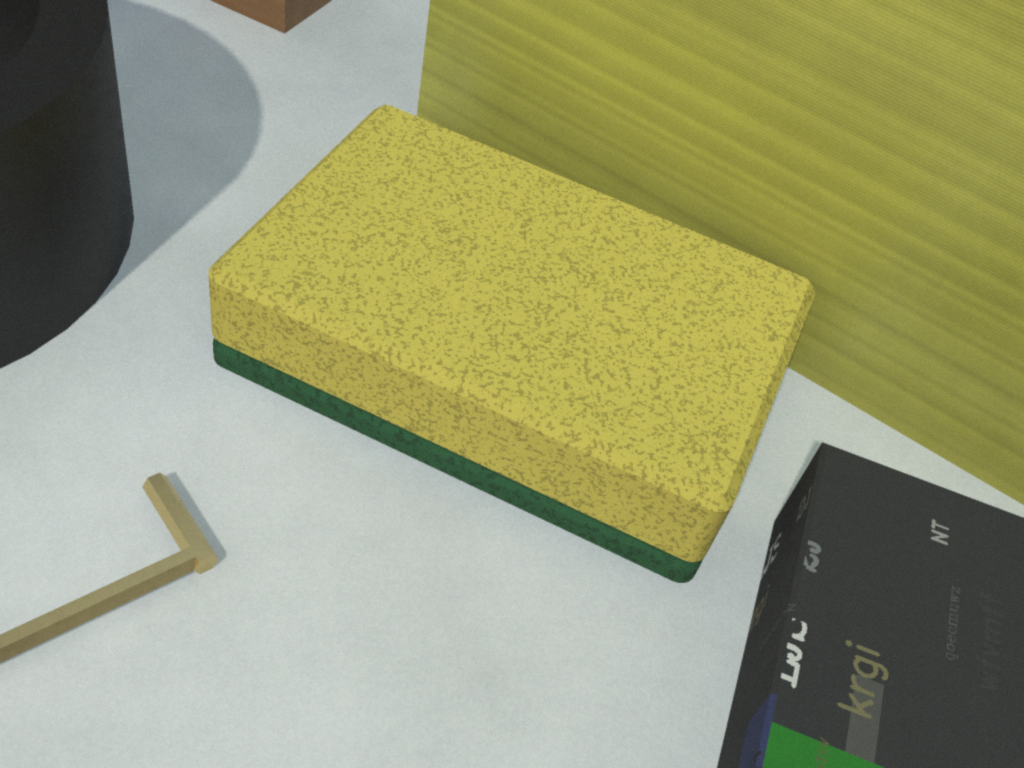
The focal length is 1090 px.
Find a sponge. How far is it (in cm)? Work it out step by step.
Location: (515, 334)
Endpoints: (272, 208), (758, 438)
Size in the image = √((758 − 272)² + (438 − 208)²) = 538 px
True size ≈ 9.8 cm
Depth = focal length × true size / size in the image = 1090 × 9.8 / 538 = 19.9 cm
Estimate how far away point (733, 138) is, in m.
0.210
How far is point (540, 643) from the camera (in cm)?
18.0
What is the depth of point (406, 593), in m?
0.183
